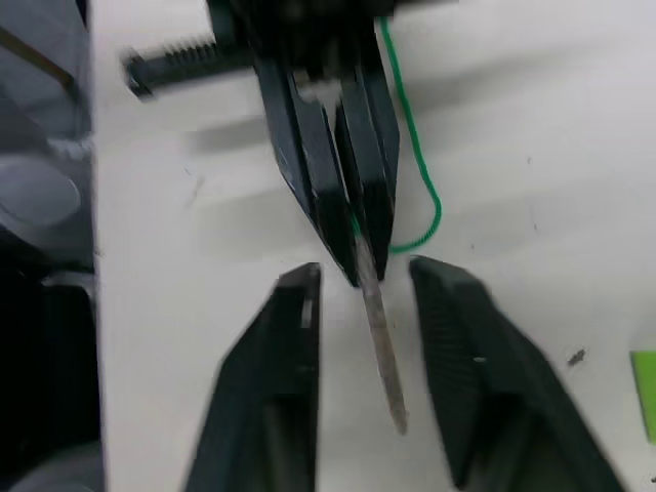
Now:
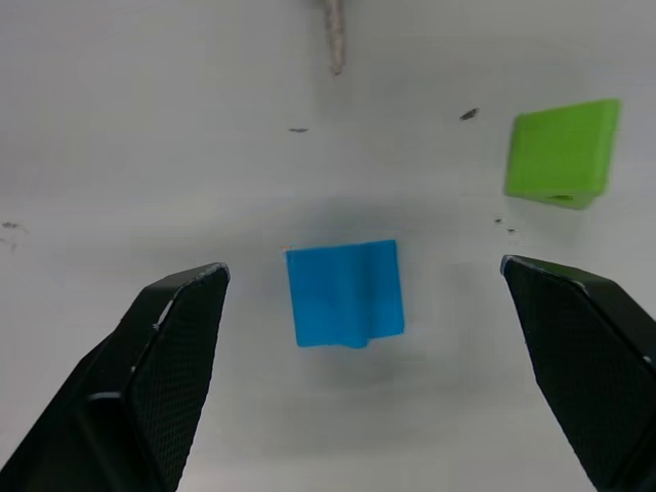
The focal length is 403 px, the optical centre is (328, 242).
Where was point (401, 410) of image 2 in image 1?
out of view
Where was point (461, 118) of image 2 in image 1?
[570, 363]
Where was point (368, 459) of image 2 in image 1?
out of view
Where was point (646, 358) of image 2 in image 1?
on the gripper
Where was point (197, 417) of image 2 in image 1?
on the gripper
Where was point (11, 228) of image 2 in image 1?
out of view
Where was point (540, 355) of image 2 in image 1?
on the gripper
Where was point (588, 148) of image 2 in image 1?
out of view
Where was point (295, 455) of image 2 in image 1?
out of view
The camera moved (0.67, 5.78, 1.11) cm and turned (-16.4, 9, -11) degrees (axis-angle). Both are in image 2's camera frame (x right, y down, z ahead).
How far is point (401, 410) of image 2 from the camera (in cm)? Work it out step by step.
Match in image 1: out of view, so can't triangulate
Depth by eye: about 12.9 cm
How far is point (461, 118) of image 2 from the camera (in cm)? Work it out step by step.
Match in image 1: (570, 363)
Lens distortion: small
Corrected for the turn = (570, 363) rotated by (16.4, -9, 11) degrees = (468, 273)
Parallax in y = 273 - 118 = 155 px
Pixels from centre = 273 - 242 = 31 px
Depth = (focal length * move down - pixels from centre * move ahead) / parallax = (403 * 5.78 - 31 * 1.11) / 155 = (2329.34 - 34.41) / 155 = 2294.93 / 155 = 14.8 cm
